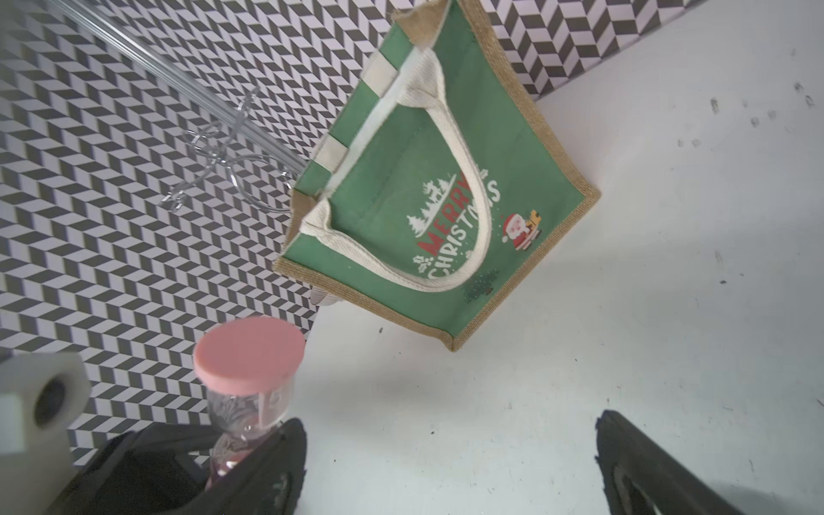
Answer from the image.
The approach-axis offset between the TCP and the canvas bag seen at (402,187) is 17.9 cm.
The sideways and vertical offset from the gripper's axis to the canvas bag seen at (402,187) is 2.7 cm to the left and 3.6 cm up.
